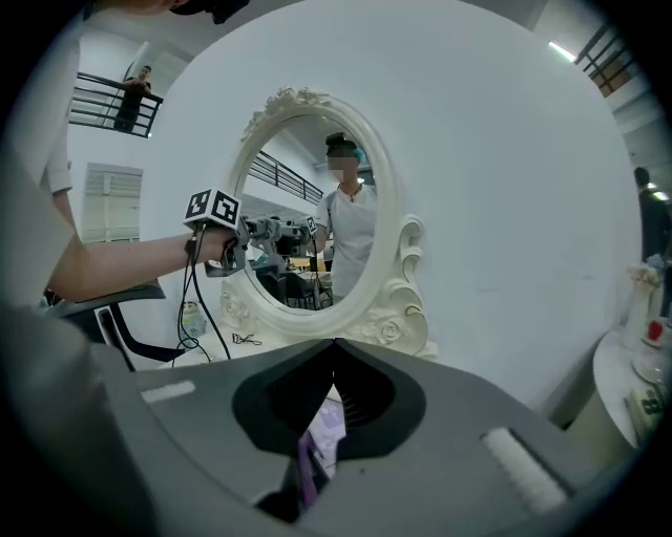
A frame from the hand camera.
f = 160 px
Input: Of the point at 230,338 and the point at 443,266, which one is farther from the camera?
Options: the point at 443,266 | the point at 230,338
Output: the point at 230,338
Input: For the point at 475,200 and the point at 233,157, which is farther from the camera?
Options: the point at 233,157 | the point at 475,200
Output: the point at 233,157
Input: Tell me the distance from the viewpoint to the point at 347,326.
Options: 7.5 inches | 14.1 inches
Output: 14.1 inches
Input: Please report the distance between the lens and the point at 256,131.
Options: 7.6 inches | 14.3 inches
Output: 14.3 inches
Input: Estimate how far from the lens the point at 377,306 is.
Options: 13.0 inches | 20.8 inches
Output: 13.0 inches
